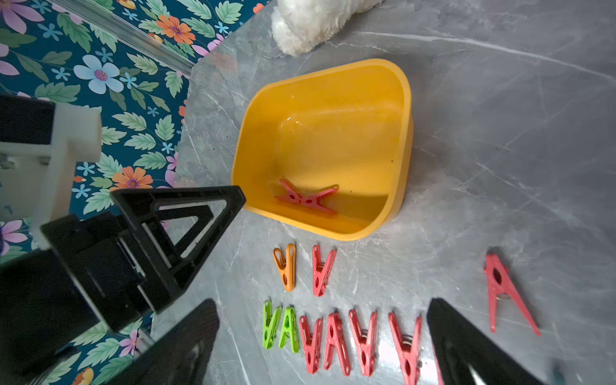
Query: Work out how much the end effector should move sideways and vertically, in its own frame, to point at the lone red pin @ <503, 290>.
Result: right by 14.5 cm, then down by 5.4 cm
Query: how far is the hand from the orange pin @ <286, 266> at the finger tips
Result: 20.9 cm
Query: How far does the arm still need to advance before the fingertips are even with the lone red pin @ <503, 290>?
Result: 5.6 cm
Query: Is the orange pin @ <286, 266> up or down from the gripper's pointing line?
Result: down
